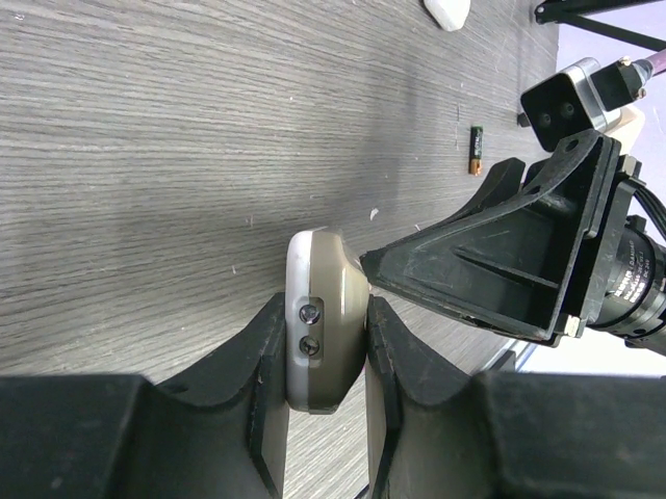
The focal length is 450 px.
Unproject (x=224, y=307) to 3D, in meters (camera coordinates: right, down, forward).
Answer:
(-0.047, 0.025, 0.193)

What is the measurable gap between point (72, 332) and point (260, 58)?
0.132 metres

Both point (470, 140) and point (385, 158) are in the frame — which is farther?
point (470, 140)

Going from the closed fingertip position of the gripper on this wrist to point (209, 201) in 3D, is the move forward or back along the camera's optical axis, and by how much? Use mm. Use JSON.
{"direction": "forward", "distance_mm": 32}

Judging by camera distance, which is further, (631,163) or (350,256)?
(631,163)

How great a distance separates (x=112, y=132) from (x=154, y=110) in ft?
0.059

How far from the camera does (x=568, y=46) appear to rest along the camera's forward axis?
26.24 inches

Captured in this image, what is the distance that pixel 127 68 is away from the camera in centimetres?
14.9

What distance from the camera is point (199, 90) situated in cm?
17.2

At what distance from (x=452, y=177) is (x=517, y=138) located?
0.662ft

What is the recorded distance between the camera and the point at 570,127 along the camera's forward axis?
256 mm

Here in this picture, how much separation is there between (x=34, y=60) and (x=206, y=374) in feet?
0.357

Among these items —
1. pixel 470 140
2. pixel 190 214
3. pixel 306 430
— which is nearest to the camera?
pixel 190 214

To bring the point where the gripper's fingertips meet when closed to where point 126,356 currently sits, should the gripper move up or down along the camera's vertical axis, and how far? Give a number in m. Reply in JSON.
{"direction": "down", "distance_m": 0.019}

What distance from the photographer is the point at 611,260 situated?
0.670 ft

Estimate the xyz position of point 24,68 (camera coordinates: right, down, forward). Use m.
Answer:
(-0.087, -0.051, 0.125)

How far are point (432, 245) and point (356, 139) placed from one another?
0.092 metres

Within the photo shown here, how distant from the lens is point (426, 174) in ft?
1.115

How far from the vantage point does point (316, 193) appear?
0.236 m

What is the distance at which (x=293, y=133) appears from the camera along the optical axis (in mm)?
218

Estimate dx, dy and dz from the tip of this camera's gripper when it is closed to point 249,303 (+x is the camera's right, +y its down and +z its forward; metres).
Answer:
(-0.035, 0.006, 0.055)

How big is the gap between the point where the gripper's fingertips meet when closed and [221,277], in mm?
60

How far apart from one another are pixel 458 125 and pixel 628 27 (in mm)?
442

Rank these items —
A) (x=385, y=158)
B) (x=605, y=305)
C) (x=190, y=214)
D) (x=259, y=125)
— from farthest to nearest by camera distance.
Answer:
(x=385, y=158), (x=605, y=305), (x=259, y=125), (x=190, y=214)

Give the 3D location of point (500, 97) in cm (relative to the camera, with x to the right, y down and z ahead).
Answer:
(17.3, -15.8, 46.4)

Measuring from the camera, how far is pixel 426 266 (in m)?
0.199

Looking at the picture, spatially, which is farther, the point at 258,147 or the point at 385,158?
the point at 385,158
